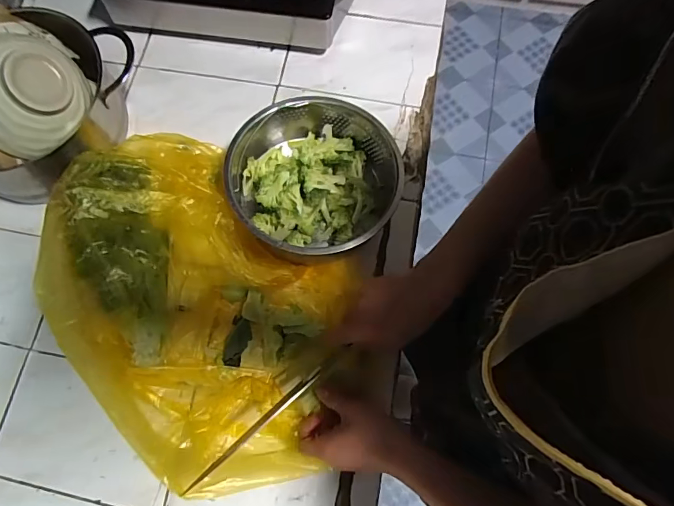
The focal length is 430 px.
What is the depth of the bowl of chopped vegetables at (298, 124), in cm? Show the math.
Edges: (222, 177), (404, 177)
True span ≈ 23.4 cm
Span in the image = 404 − 222 = 182 px
Distance from the camera = focal length × true span / span in the image = 430 × 23.4 / 182 = 55.3 cm
